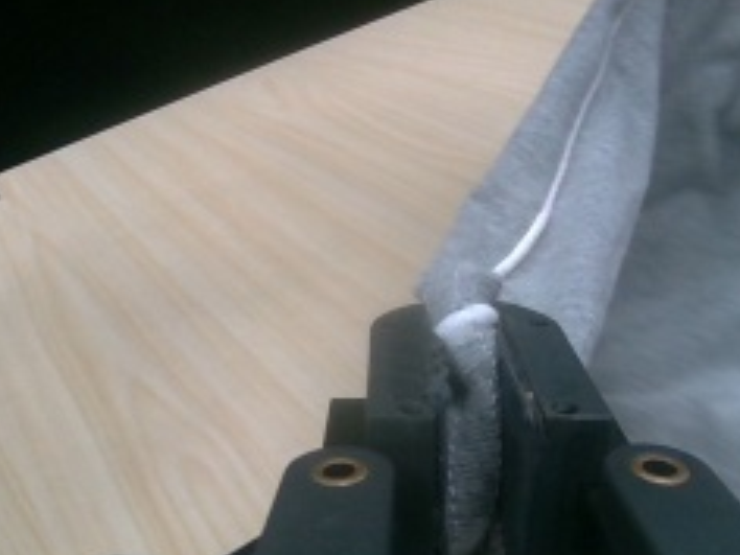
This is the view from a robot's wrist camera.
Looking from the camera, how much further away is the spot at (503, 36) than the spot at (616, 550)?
16.6 inches.
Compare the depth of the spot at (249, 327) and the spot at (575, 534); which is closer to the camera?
The spot at (575, 534).
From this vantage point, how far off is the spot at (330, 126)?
16.3 inches.
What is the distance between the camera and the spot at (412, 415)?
3.0 inches.
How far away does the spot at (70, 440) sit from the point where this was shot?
9.8 inches.
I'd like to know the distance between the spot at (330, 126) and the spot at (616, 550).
14.6 inches.
